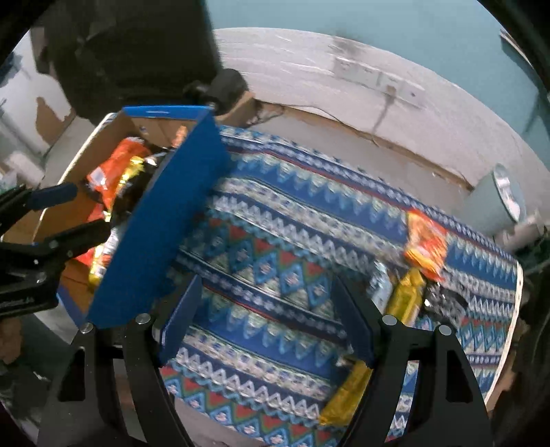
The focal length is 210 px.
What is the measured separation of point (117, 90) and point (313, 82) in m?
0.696

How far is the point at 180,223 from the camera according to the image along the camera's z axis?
26.2cm

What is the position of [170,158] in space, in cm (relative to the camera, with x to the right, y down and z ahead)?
(-10.2, -6.8, 20.4)

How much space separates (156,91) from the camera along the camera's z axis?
0.575 meters

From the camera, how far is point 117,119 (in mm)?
291

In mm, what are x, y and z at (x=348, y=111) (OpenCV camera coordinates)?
(325, -443, 717)

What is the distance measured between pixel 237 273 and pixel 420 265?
227 millimetres

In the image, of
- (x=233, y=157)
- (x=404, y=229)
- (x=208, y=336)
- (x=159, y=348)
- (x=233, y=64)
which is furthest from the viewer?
(x=233, y=64)

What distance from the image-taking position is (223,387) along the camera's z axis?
19.4cm

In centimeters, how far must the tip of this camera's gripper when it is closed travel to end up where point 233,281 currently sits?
13.0

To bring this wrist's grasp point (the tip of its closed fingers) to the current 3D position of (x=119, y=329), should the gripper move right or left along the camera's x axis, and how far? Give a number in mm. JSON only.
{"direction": "left", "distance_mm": 61}

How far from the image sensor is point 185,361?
205 mm

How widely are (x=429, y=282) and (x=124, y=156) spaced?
49.3 cm

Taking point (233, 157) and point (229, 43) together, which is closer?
point (233, 157)

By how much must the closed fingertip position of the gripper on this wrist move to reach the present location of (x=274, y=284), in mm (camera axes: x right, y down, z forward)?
(9, 39, 122)

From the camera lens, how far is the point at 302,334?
229 millimetres

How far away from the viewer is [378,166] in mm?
729

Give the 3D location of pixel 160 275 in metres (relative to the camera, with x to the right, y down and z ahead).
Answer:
(-0.139, 0.070, 0.250)

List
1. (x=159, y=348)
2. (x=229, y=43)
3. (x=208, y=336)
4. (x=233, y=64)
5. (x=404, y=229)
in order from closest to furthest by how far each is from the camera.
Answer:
(x=159, y=348) < (x=208, y=336) < (x=404, y=229) < (x=229, y=43) < (x=233, y=64)

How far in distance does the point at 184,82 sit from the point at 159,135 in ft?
1.701

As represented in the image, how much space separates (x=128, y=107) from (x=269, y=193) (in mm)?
307

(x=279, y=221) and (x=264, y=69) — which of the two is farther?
(x=264, y=69)

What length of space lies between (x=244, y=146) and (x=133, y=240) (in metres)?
0.229

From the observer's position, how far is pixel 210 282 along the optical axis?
0.244 m

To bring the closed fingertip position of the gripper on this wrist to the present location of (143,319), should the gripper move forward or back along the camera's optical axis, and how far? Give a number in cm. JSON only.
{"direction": "back", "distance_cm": 6.0}

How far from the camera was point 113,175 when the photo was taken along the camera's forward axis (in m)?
0.268

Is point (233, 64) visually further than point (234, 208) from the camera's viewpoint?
Yes
